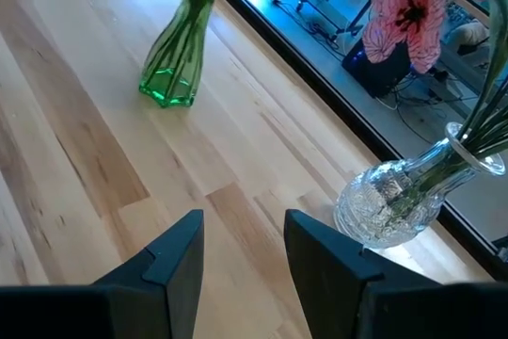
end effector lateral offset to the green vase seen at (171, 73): 5.9 cm to the left
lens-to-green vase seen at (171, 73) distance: 29.8 cm
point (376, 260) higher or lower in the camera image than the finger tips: Lower
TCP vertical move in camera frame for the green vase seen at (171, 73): Up
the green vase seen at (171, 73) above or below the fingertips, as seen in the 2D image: Above
